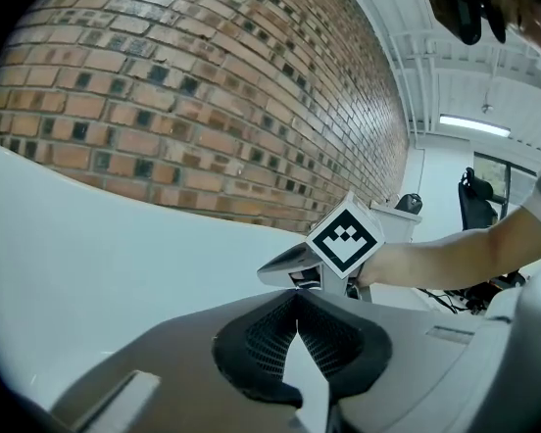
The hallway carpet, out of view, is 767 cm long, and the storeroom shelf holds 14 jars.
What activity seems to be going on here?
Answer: Using hand-held grippers at a white basin or tub
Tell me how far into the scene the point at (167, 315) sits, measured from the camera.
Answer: 33.7 centimeters.
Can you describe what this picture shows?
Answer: A wide-angle view past black gripper fingers shows a smooth white surface, a brick wall, and a person's arm next to a device with a black-and-white square marker.
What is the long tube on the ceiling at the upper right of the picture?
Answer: A lit ceiling light
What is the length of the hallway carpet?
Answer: The hallway carpet is 767 cm long.
